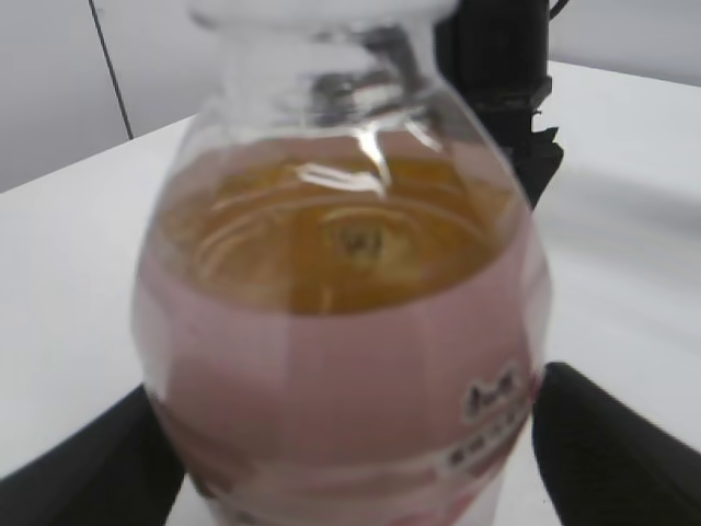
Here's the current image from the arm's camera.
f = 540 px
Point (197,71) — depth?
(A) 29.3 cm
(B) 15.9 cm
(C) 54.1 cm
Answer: C
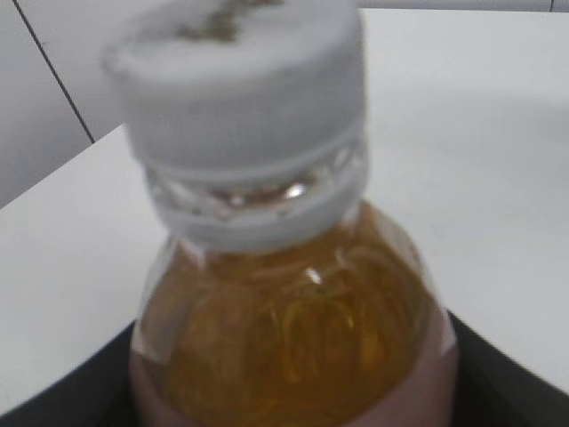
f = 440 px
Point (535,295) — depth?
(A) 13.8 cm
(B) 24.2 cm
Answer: B
